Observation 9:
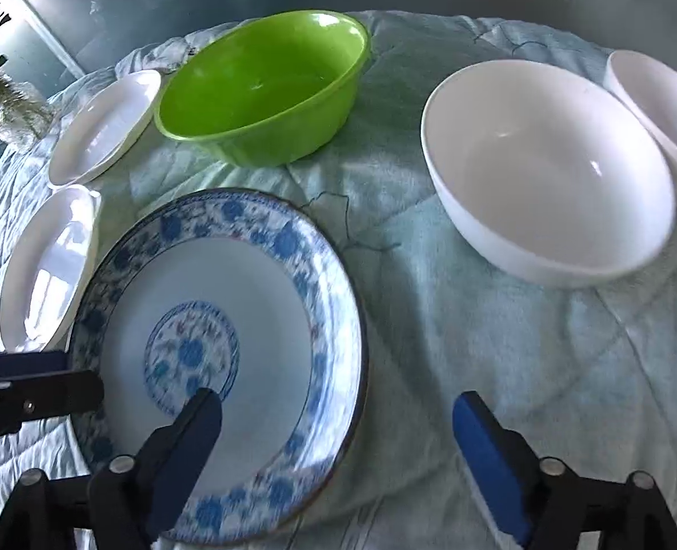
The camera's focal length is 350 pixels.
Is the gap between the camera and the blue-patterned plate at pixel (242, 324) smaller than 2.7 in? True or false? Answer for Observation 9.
False.
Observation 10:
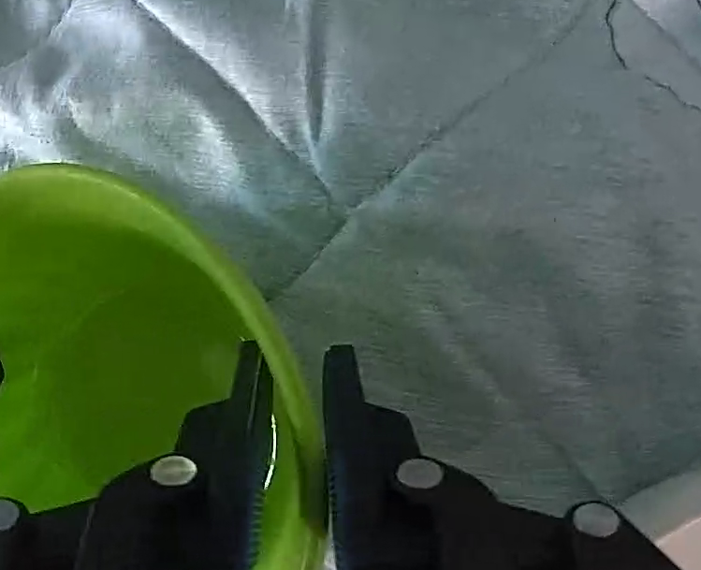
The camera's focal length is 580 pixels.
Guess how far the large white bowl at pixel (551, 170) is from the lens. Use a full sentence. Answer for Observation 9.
The large white bowl at pixel (551, 170) appears at a camera distance of 6.5 in.
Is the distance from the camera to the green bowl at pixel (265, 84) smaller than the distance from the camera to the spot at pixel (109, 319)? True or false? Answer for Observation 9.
False.
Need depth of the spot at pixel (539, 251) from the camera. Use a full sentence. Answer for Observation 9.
The range from the camera to the spot at pixel (539, 251) is 5.8 in.
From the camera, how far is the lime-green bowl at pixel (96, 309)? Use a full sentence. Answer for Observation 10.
The lime-green bowl at pixel (96, 309) has a depth from the camera of 6.1 in.
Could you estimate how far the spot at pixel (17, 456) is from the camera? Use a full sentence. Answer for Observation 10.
The photo places the spot at pixel (17, 456) at a depth of 5.8 in.
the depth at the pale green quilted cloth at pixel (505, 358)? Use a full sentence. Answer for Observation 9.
Seen from the camera, the pale green quilted cloth at pixel (505, 358) lies at a depth of 5.5 in.
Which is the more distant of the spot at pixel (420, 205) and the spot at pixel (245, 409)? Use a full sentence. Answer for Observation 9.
Comparing how far the spot at pixel (420, 205) and the spot at pixel (245, 409) are from the camera, the farther is the spot at pixel (420, 205).
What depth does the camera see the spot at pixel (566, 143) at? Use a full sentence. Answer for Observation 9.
The photo places the spot at pixel (566, 143) at a depth of 6.2 in.
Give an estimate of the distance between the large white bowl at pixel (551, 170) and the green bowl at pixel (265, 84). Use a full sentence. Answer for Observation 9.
The direct distance between the large white bowl at pixel (551, 170) and the green bowl at pixel (265, 84) works out to 7.7 in.
